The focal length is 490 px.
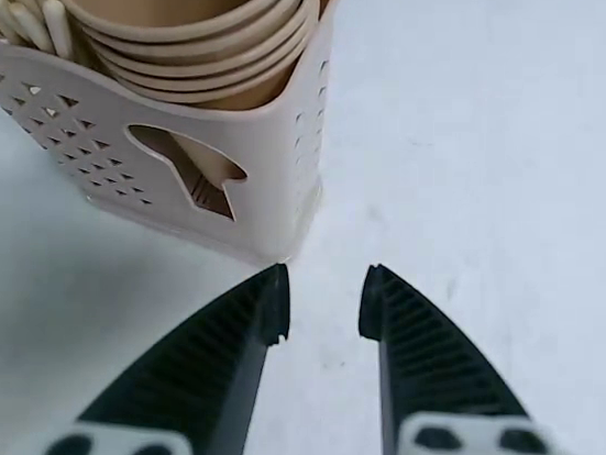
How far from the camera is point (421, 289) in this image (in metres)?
0.290

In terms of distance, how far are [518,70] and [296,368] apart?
261mm

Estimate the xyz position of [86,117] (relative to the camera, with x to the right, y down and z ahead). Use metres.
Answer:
(-0.081, -0.041, 0.189)

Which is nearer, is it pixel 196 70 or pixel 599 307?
pixel 196 70

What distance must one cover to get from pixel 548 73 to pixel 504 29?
0.049 m

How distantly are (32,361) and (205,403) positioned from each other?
0.231 meters

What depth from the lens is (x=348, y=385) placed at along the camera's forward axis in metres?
0.270

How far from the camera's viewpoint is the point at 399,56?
0.360 m

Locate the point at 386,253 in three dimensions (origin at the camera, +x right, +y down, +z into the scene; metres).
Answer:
(0.051, 0.016, 0.299)

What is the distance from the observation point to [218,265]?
297 mm

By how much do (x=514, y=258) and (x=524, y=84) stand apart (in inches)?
5.33

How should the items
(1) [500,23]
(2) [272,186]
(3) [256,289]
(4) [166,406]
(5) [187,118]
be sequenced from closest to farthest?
(4) [166,406] < (3) [256,289] < (5) [187,118] < (2) [272,186] < (1) [500,23]

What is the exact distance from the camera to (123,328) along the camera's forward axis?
283mm

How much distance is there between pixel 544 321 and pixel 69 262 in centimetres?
27.8

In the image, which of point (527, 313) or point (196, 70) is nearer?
point (196, 70)

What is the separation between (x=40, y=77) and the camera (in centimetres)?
17.3

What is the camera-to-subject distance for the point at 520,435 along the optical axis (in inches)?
3.05

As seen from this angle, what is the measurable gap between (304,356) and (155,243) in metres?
0.112

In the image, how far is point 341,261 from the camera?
0.298m

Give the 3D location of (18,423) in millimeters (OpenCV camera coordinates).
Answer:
(-147, 102, 264)

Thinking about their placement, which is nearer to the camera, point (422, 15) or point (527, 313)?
point (527, 313)

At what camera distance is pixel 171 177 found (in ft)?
0.719

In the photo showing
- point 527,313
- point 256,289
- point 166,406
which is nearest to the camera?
point 166,406
